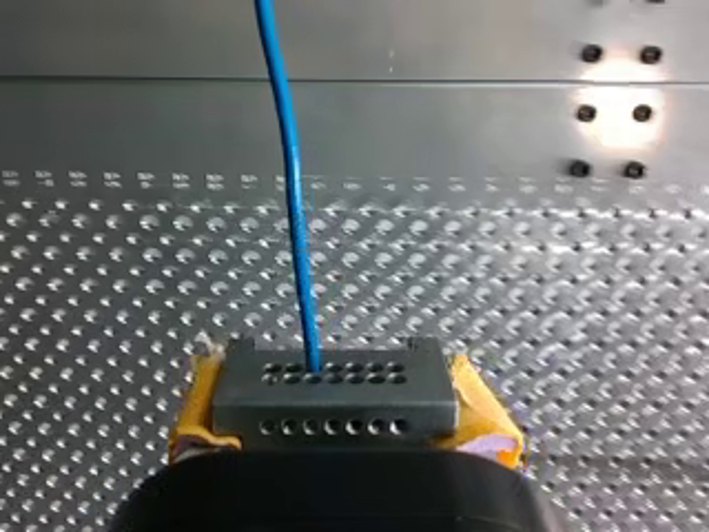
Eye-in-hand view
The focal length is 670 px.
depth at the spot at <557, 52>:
36.6 centimeters
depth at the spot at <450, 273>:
40.1 centimeters
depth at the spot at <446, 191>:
38.7 centimeters
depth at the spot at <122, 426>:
43.0 centimeters
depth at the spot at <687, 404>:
42.7 centimeters
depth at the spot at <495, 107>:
37.4 centimeters
